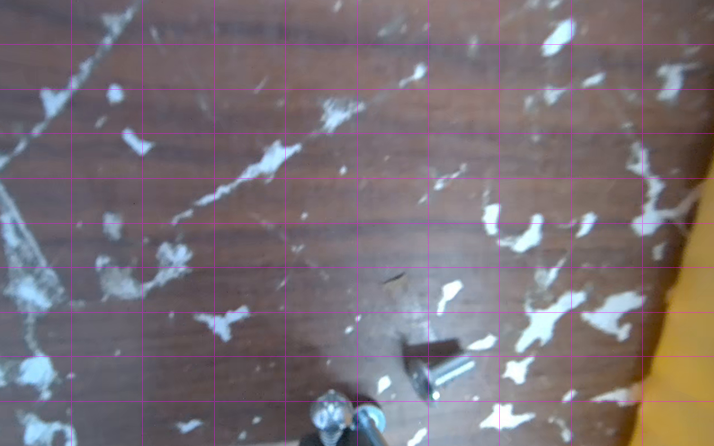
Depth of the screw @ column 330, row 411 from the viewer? 3.7 inches
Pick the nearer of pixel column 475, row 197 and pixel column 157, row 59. Pixel column 157, row 59
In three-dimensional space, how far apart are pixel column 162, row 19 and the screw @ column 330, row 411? 3.5 inches
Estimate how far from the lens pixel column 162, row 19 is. 2.8 inches
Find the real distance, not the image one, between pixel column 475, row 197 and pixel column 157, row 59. 2.9 inches
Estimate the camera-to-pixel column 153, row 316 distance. 3.3 inches
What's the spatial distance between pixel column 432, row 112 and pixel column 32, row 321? 3.9 inches
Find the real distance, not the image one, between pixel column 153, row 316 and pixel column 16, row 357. 1.3 inches
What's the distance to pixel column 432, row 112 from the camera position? 3.4 inches
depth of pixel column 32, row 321 3.1 inches
